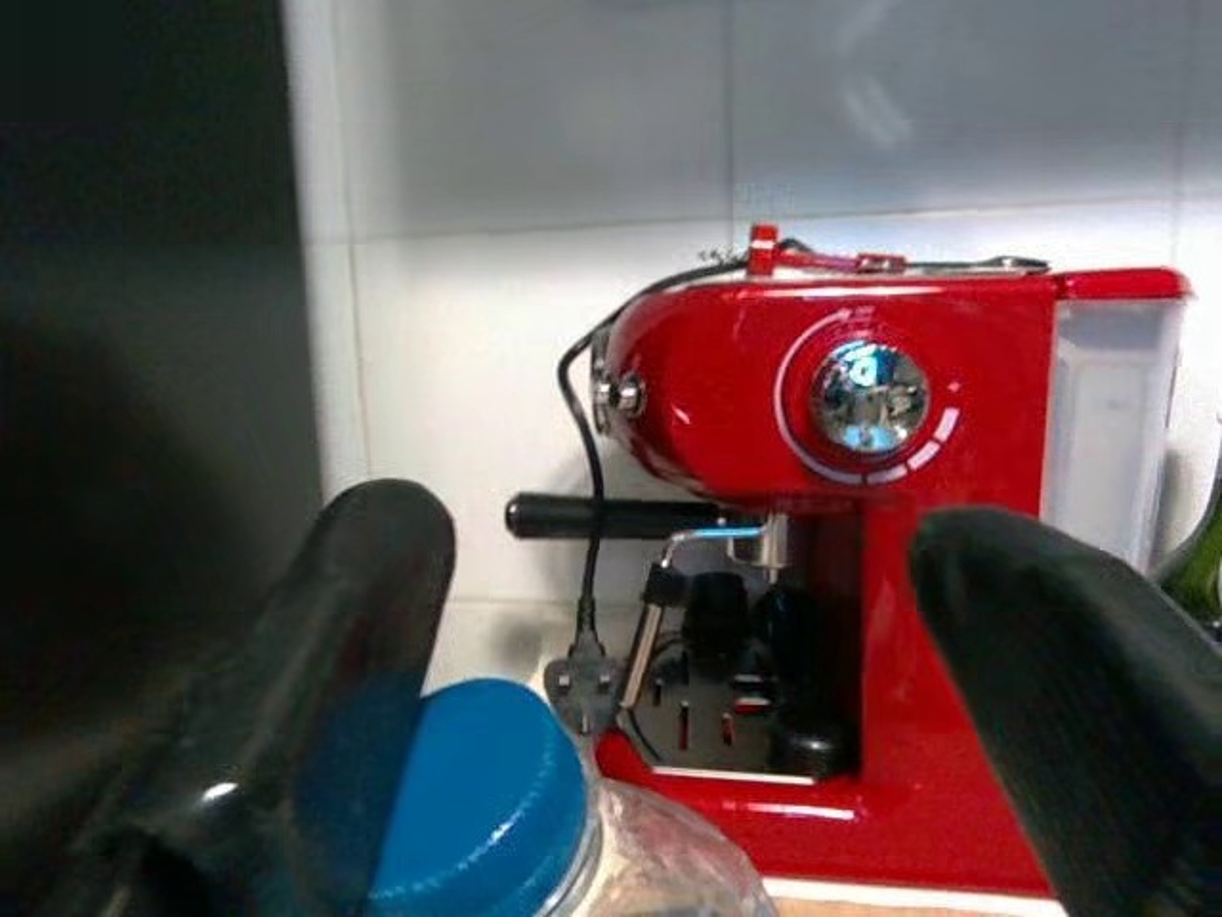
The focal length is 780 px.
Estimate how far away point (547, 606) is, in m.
0.592
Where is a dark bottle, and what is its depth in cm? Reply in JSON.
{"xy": [1186, 574], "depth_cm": 43.3}
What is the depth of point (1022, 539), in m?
0.085
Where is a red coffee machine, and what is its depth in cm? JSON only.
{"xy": [825, 396], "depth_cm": 30.8}
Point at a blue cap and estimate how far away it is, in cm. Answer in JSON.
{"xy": [485, 830], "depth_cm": 7.4}
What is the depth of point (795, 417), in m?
0.319
